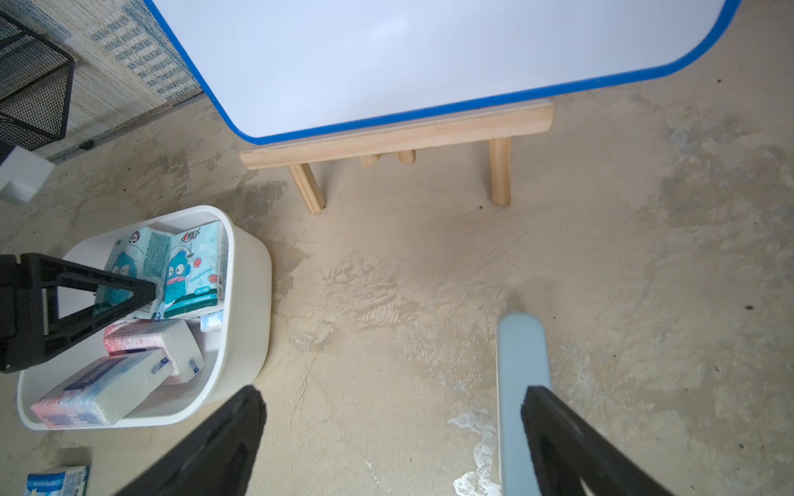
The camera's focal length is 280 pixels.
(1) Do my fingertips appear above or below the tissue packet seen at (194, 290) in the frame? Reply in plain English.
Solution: In the frame, the fingertips are below the tissue packet seen at (194, 290).
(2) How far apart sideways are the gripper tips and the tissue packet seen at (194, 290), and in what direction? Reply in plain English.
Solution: 17.2 centimetres left to line up with the tissue packet seen at (194, 290).
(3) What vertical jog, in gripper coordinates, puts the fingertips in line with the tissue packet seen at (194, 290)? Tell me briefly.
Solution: Go 5.1 centimetres down.
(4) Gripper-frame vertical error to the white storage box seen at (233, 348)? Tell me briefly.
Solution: You'd move 7.7 centimetres down.
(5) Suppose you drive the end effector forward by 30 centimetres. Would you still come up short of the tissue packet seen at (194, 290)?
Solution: nope
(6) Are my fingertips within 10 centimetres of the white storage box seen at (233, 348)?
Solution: nope
